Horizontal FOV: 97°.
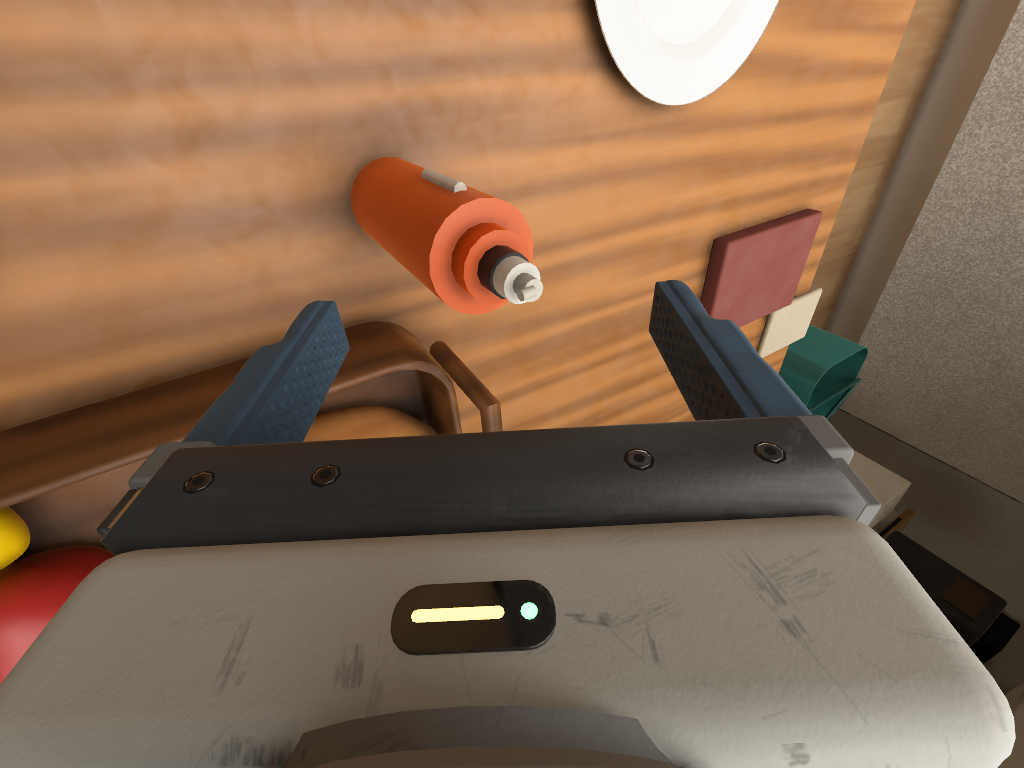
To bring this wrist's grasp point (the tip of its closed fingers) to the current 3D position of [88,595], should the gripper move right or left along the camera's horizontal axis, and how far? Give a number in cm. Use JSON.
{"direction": "left", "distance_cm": 4.8}

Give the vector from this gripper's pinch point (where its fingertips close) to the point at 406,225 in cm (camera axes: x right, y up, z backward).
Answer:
(-5.7, 7.0, -10.6)

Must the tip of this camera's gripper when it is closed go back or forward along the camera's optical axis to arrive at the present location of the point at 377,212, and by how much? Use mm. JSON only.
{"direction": "forward", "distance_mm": 145}

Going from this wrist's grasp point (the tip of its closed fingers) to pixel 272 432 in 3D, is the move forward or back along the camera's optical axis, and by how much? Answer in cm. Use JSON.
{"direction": "back", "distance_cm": 4.9}

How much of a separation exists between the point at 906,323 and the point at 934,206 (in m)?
0.568

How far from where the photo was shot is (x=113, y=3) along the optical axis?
254mm

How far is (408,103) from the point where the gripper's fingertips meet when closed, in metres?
0.284

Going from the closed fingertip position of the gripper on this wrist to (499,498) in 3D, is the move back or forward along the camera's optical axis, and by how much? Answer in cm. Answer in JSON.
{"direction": "back", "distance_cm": 9.5}

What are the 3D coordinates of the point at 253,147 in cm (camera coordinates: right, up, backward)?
(-18.2, 16.7, -31.8)

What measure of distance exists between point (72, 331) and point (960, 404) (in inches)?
125.31

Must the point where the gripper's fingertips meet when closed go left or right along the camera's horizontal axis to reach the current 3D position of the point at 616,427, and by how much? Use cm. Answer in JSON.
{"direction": "right", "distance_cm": 2.4}

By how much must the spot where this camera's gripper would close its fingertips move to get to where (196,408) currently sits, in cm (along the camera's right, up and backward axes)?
(-22.4, -4.2, -16.5)

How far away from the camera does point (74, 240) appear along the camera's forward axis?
0.294m

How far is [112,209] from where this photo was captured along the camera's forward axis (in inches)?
11.64

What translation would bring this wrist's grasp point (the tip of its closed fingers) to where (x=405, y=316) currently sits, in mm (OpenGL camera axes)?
(-99, 42, -282)

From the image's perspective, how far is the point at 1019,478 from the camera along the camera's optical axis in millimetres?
2139

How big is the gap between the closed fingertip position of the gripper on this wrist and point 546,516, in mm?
107

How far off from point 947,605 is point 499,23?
2790 millimetres

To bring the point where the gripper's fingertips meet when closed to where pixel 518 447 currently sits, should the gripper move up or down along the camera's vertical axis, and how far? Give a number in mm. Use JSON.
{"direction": "down", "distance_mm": 35}

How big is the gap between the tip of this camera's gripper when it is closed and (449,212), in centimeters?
10.5
